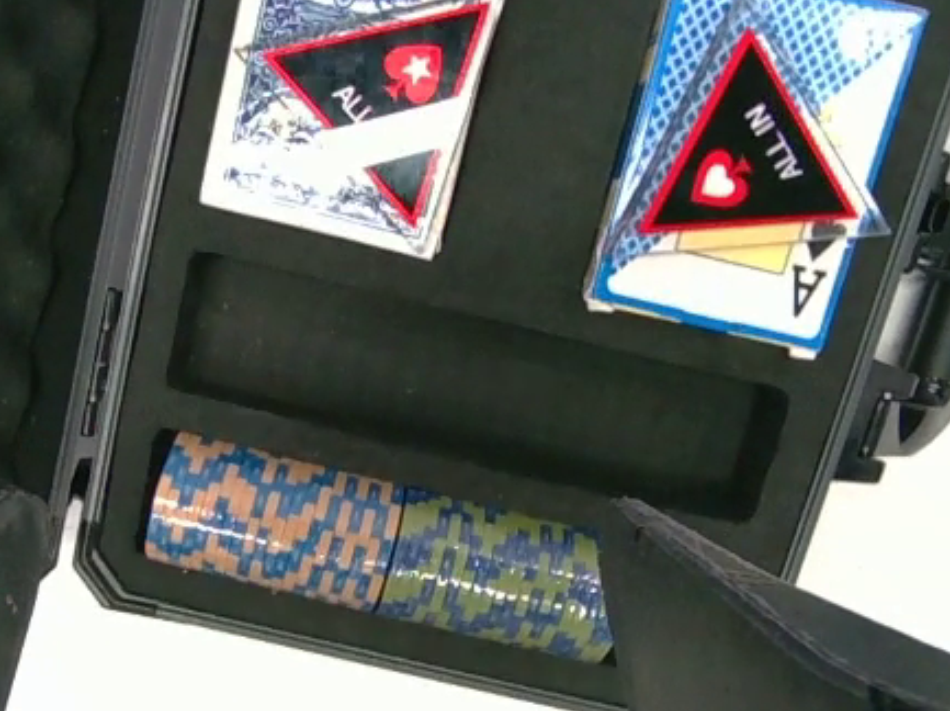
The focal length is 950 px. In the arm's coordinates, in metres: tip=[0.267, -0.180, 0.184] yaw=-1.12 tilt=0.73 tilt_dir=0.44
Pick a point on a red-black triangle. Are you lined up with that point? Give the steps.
Red-black triangle: pixel (753, 174)
Where the gripper would land if lowered vertically: (335, 391)
Error right in the picture ≈ 0.107 m
Error up in the picture ≈ 0.062 m
Picture right, in the arm's axes = (cos(yaw), sin(yaw)) = (cos(-1.12), sin(-1.12)) = (0.436, -0.900)
Picture up, in the arm's axes = (-sin(yaw), cos(yaw)) = (0.900, 0.436)
Move = error right * picture right + error up * picture up = 0.107 * (0.436, -0.900) + 0.062 * (0.900, 0.436) = (0.102, -0.069) m
New position = tip + move = (0.267, -0.180) + (0.102, -0.069) = (0.369, -0.249) m
Distance to move = sqrt(0.102^2 + (-0.069)^2) = 0.123 m
Lined up (within 0.02 m)? 0.123 >= 0.02, so no
